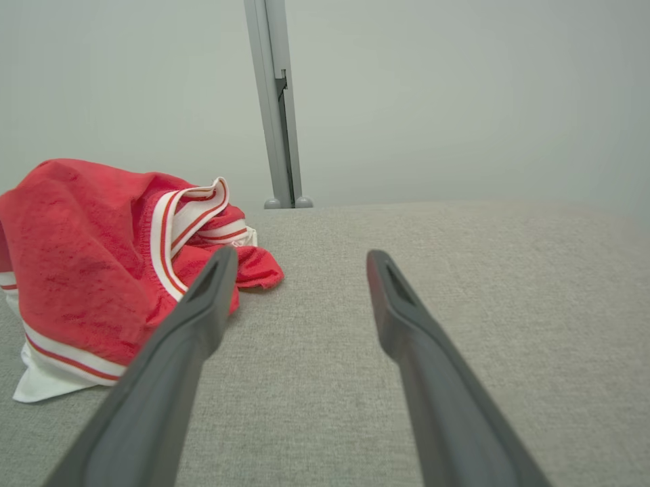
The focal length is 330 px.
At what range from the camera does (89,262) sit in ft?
0.610

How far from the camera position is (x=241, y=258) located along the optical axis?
28.3cm

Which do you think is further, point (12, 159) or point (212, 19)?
point (12, 159)

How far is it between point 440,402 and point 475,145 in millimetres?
687

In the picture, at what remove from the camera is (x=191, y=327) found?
7.6 centimetres

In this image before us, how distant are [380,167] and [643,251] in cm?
44.7

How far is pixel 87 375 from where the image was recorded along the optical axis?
0.652ft

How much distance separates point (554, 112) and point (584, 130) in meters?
0.072

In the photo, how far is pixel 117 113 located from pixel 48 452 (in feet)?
2.195

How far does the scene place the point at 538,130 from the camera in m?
0.635

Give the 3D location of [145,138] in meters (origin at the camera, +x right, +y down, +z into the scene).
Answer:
(-0.380, -0.224, 0.675)

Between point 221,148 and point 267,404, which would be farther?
point 221,148

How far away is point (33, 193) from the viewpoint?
6.75 inches

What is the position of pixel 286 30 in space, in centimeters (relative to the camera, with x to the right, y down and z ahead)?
(-6.8, -37.5, 56.8)

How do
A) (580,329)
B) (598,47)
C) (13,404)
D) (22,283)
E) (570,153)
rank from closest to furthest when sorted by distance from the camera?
(22,283) → (13,404) → (580,329) → (598,47) → (570,153)

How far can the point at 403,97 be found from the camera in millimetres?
619

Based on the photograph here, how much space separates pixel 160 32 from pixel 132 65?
8.8 cm

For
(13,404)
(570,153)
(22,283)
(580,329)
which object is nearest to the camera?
(22,283)

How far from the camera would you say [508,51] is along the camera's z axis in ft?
1.872

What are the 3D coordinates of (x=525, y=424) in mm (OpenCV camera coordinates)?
(111, 101, 187)

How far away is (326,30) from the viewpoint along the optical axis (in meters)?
0.567

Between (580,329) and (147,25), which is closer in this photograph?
(580,329)

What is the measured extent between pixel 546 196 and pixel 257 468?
75.7 cm
